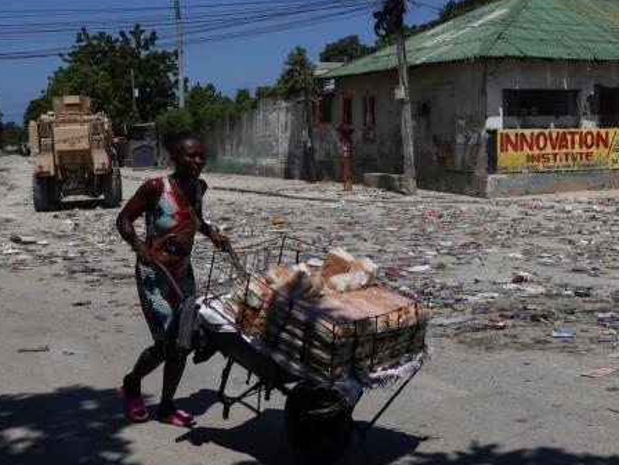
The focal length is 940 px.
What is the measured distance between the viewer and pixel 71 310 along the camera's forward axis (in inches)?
370

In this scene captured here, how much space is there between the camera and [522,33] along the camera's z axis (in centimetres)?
2621

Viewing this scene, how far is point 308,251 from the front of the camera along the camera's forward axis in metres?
13.3

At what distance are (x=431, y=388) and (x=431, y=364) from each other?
2.03 ft

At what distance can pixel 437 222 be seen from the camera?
17251mm

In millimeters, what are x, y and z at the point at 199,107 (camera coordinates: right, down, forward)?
(-5523, -6338, 48417)

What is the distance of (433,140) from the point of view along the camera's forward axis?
2715cm

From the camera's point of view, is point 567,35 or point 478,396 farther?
point 567,35

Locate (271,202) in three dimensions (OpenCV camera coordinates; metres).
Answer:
(-0.95, -0.76, 24.19)

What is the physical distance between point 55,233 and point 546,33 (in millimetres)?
15851

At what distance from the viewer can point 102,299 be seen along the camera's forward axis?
9950 mm

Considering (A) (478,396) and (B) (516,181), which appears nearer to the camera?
(A) (478,396)

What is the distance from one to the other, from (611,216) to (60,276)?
10.5 m

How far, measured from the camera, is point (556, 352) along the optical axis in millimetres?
6978

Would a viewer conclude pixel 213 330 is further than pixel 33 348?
No

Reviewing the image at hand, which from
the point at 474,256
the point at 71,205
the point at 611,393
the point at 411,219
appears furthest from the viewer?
the point at 71,205

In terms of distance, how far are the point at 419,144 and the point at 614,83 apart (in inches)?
234

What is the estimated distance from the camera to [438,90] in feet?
88.7

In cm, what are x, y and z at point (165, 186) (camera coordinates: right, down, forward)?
(-78, -25, 522)

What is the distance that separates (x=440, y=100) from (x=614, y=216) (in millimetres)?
10332

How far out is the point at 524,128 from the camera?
84.8ft

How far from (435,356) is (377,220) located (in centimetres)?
1085

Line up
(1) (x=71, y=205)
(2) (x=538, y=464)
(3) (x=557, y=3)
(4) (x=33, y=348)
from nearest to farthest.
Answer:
(2) (x=538, y=464), (4) (x=33, y=348), (1) (x=71, y=205), (3) (x=557, y=3)
